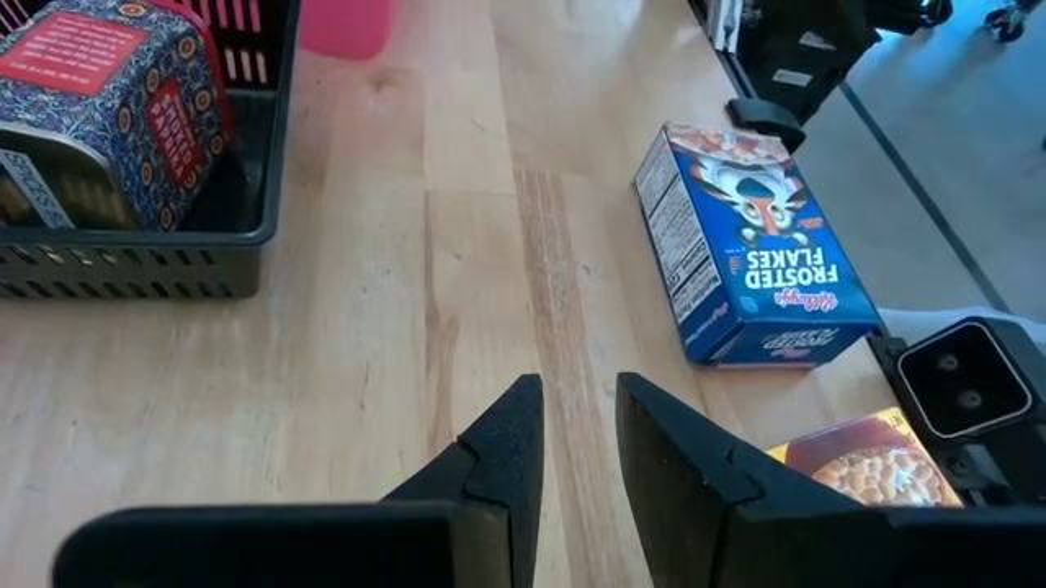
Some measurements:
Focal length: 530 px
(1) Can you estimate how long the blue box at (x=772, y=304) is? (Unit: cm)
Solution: 12 cm
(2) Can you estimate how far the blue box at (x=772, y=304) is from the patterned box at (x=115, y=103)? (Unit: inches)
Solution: 10 in
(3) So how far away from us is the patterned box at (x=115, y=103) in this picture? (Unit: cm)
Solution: 16 cm
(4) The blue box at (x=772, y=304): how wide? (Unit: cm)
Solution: 8 cm
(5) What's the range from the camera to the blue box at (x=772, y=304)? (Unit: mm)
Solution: 217 mm
